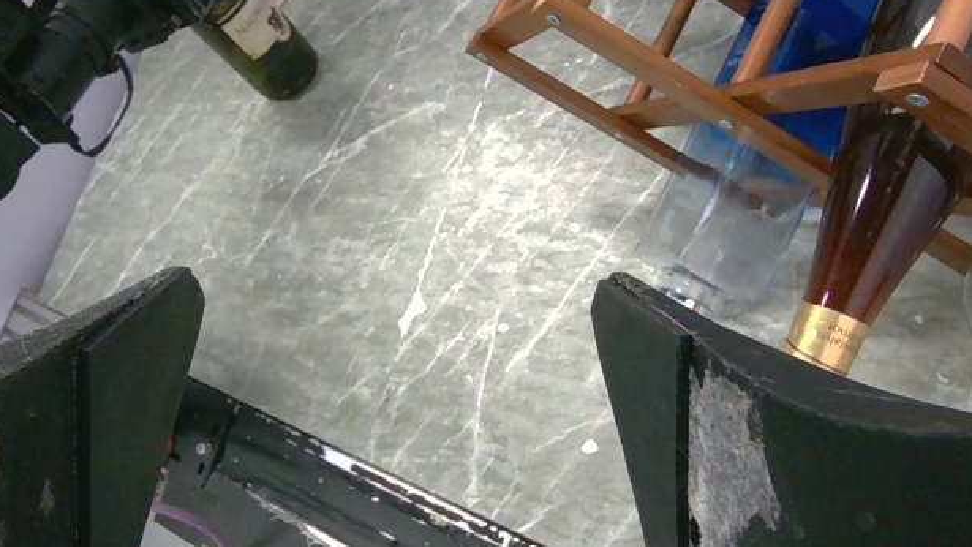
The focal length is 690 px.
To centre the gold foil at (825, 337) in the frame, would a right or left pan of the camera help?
Right.
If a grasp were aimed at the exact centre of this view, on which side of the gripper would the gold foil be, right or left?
Right.
